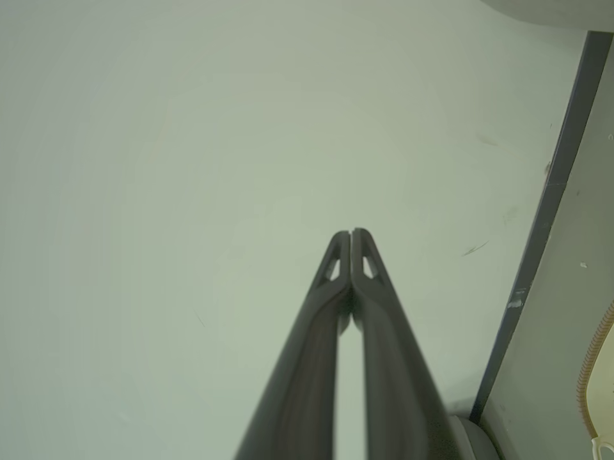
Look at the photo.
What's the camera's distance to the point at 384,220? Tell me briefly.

About 61.1 cm.

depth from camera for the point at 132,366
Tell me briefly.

83.4 cm from the camera.

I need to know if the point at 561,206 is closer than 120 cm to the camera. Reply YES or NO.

YES

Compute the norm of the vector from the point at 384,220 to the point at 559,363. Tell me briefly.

About 51.5 cm.

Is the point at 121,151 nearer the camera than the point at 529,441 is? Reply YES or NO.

YES

